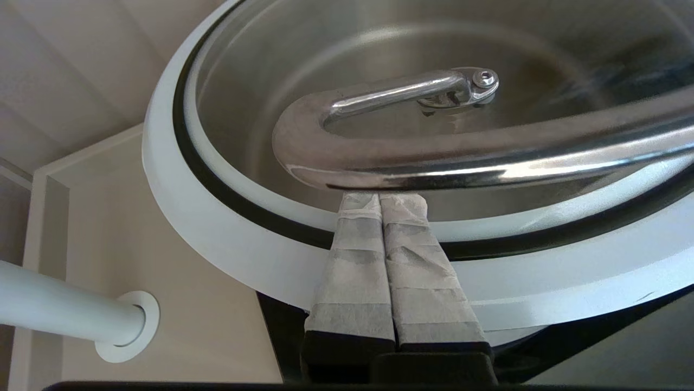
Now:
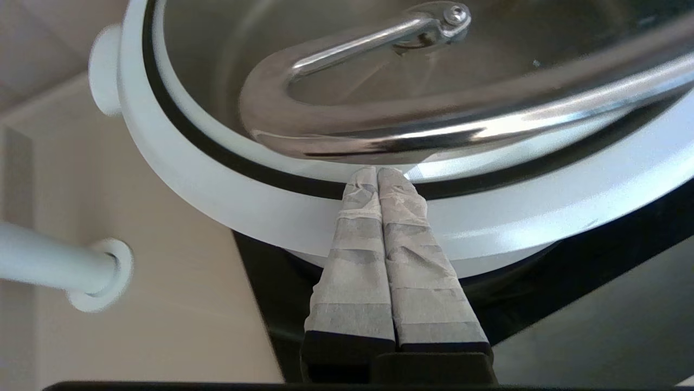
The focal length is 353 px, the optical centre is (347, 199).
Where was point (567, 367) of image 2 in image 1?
out of view
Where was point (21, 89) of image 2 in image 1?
[66, 143]
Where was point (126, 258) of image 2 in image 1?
[153, 311]
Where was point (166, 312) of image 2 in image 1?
[189, 367]
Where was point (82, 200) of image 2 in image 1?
[113, 251]
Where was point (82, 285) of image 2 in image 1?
[112, 337]
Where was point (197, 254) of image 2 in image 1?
[221, 311]
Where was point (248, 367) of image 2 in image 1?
out of view
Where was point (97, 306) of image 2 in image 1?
[125, 358]
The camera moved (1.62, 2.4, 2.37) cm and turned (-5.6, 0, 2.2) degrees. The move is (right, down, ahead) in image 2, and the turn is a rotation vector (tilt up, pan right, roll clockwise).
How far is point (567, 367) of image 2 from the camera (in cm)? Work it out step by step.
Same point in image 1: out of view, so can't triangulate
Depth by eye: about 20.0 cm
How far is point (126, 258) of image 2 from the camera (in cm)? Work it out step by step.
Same point in image 1: (153, 311)
Lens distortion: small
With the camera's turn undone = (153, 311) rotated by (5.6, 0, -2.2) degrees = (162, 281)
Parallax in x = 162 - 126 = 36 px
Pixels from centre = 162 - 347 = -185 px
Depth = (focal length * move right - pixels from centre * move ahead) / parallax = (353 * 1.62 - (-185) * 2.37) / 36 = (571.86 - (-438.45)) / 36 = 1010.31 / 36 = 28.1 cm
